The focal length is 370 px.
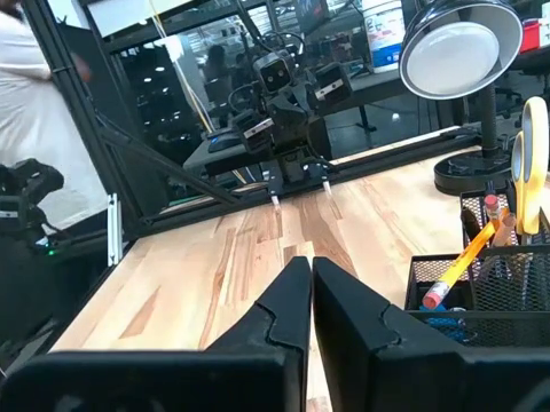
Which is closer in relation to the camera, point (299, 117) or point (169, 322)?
point (169, 322)

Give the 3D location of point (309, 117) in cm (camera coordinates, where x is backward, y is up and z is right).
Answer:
(-56.1, 13.3, 5.3)

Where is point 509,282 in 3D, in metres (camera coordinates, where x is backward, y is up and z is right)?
(-0.245, -0.051, 0.157)

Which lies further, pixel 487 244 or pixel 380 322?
pixel 487 244

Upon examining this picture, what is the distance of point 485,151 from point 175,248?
0.54m

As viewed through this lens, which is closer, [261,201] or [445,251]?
[445,251]

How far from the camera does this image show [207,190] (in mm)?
752

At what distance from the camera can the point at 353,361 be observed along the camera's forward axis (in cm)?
6.7

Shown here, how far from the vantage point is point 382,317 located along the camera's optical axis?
6.8 centimetres

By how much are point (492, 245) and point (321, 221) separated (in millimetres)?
342

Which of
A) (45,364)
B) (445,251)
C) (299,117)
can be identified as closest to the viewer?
(45,364)

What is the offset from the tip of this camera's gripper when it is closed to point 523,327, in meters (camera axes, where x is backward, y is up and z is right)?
(-0.132, -0.061, 0.152)

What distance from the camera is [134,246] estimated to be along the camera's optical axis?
73.6 cm

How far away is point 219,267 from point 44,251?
0.49m

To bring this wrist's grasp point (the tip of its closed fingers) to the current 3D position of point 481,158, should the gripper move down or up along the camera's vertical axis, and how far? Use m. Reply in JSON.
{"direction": "up", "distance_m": 0.092}

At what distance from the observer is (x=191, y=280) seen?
0.53 meters

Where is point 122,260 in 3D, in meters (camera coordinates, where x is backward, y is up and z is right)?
(-0.690, -0.101, -0.282)

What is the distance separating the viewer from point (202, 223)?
0.75 metres

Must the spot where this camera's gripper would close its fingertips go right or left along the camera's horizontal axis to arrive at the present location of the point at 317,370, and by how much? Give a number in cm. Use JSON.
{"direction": "right", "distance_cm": 2.5}

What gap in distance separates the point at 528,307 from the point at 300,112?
0.40m

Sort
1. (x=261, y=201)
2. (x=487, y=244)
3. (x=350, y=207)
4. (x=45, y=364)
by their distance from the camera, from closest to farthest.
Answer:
(x=45, y=364) → (x=487, y=244) → (x=350, y=207) → (x=261, y=201)

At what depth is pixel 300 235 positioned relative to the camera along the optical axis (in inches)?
22.45

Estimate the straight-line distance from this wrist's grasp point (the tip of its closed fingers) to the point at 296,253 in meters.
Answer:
0.41

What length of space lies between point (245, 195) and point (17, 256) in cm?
51.6

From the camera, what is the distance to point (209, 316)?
0.44 m

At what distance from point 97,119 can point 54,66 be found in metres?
0.11

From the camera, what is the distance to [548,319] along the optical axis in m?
0.23
